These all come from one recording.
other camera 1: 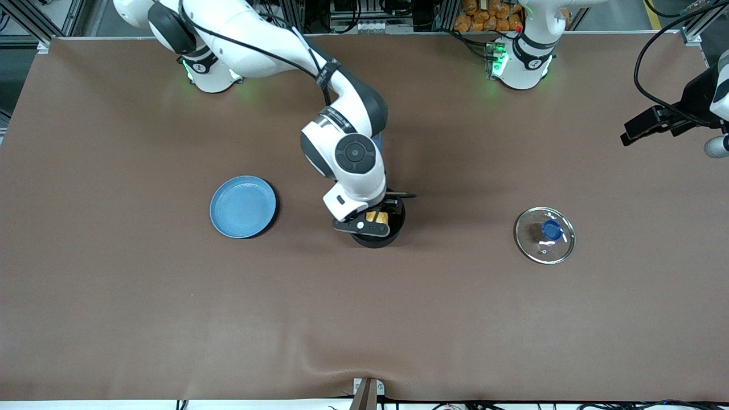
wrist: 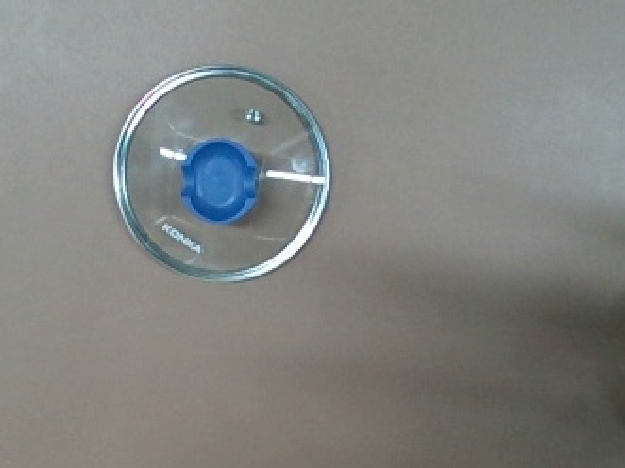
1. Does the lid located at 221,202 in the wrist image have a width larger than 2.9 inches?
yes
